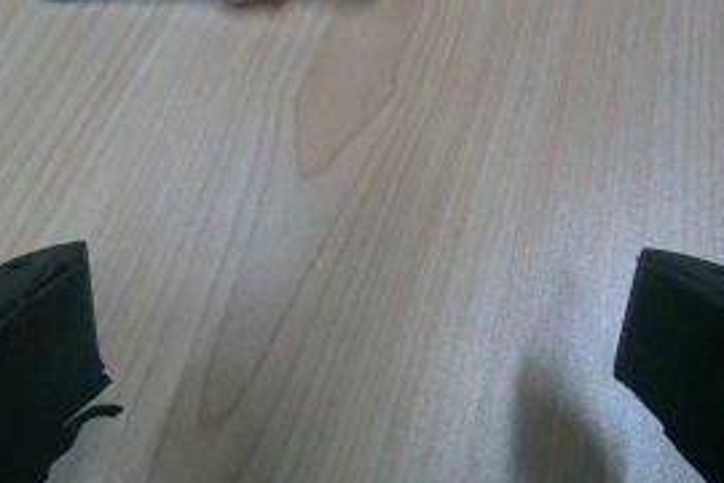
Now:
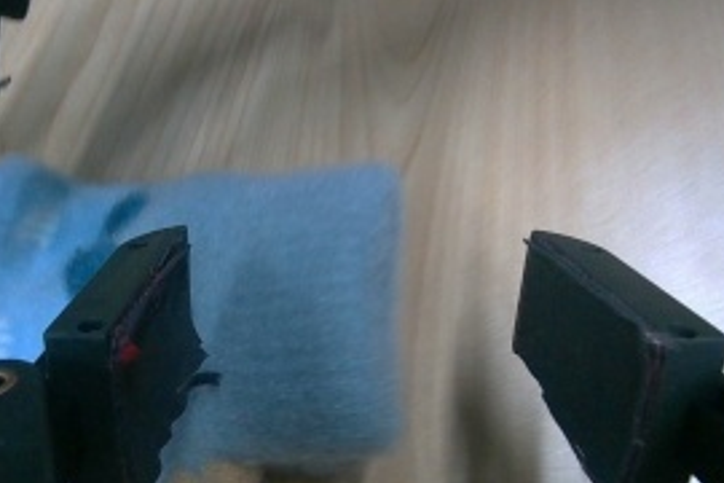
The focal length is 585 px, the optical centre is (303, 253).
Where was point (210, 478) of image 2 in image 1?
out of view
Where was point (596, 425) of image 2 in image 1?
on the gripper
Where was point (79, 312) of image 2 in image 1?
on the gripper
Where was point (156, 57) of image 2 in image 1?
out of view
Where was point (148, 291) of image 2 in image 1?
on the gripper
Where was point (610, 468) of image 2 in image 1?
on the gripper
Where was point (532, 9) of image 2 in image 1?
out of view
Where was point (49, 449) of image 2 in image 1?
on the gripper
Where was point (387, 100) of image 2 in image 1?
out of view
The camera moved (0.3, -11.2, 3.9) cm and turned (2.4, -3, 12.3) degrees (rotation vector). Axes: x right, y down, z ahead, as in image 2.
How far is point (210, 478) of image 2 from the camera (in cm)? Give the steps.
Match in image 1: out of view, so can't triangulate
Depth by eye ≈ 11.2 cm
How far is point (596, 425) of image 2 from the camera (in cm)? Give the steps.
Match in image 1: it moves with the camera, so can't triangulate
Depth by eye ≈ 7.7 cm
